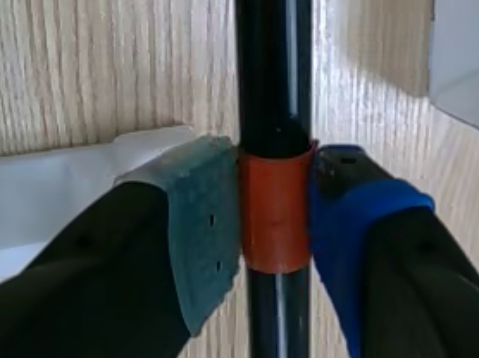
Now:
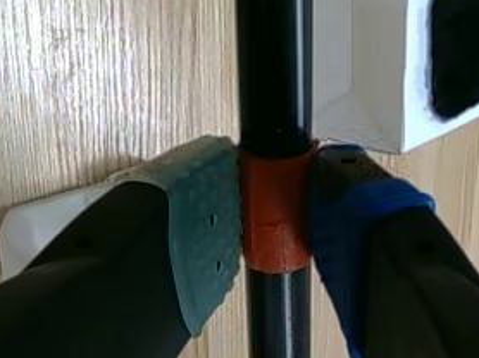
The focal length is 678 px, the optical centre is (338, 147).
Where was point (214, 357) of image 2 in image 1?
out of view
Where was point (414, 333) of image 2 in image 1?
on the gripper
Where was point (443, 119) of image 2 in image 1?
out of view
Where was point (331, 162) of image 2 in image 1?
on the gripper
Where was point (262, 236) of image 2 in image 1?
on the gripper
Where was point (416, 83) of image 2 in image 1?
out of view
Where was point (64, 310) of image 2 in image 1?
on the gripper
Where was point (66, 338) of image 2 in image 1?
on the gripper
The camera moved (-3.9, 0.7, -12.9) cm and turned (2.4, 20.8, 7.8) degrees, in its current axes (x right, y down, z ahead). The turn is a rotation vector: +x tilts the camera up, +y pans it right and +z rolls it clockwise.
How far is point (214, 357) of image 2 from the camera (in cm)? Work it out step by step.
Same point in image 1: out of view, so can't triangulate
Depth ≈ 39.8 cm
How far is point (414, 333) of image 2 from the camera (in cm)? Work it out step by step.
Same point in image 1: it moves with the camera, so can't triangulate
Depth ≈ 7.5 cm
